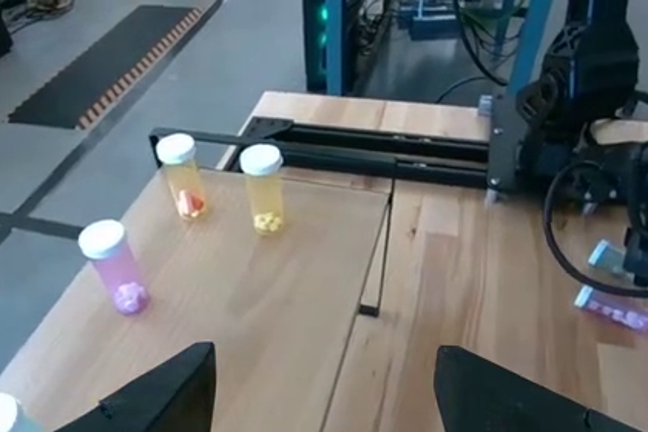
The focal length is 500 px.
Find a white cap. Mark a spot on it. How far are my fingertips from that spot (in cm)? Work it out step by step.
Where the fingertips would meet: pixel (336, 369), depth ≈ 11.0 cm
White cap: pixel (261, 161), depth ≈ 33.1 cm
Forward = object depth − fingertip depth = 33.1 − 11.0 = 22.1 cm
Right of the fingertips ≈ -2.9 cm
Down from the fingertips ≈ -9.9 cm
Distance = √(forward² + right² + down²) = √(22.1² + (-2.9)² + (-9.9)²) = 24.4 cm
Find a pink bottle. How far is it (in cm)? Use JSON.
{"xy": [104, 244], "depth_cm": 28.7}
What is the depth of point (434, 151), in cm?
63.6
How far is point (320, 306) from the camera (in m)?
0.311
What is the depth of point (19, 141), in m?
2.413
